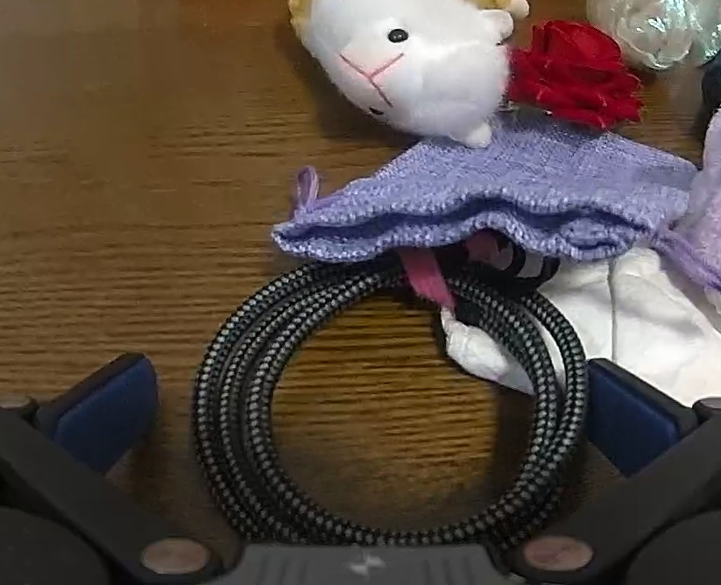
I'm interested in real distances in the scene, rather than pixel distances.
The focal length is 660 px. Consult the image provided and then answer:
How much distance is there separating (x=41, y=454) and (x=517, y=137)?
19.3 cm

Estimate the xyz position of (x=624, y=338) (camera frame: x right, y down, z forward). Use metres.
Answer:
(0.069, 0.013, 0.163)

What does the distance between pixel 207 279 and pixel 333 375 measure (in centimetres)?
4.9

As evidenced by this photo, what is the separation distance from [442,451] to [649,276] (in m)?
0.079

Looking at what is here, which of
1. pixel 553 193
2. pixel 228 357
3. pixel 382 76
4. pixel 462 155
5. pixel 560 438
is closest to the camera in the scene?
pixel 560 438

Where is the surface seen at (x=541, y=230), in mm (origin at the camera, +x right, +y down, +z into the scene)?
(47, -16, 167)

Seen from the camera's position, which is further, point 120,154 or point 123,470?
point 120,154

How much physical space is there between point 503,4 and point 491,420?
19.3cm

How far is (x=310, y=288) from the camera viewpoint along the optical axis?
168mm

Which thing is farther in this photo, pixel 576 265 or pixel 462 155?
pixel 462 155

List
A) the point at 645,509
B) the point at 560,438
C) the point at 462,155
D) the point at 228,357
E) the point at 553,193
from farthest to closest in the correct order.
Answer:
1. the point at 462,155
2. the point at 553,193
3. the point at 228,357
4. the point at 560,438
5. the point at 645,509

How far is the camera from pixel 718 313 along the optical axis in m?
0.165

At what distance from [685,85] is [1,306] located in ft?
0.991

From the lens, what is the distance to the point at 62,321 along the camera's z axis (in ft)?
0.564

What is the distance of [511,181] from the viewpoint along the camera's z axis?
0.185 meters

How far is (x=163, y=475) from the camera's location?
143 mm

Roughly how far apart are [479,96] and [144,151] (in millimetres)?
121

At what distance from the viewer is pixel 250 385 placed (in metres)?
0.150

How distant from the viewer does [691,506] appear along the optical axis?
0.241 ft

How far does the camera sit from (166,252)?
0.630 feet

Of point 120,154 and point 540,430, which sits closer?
point 540,430

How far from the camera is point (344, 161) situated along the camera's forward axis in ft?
0.739

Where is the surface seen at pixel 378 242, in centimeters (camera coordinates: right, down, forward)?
(0.5, -1.2, 16.3)
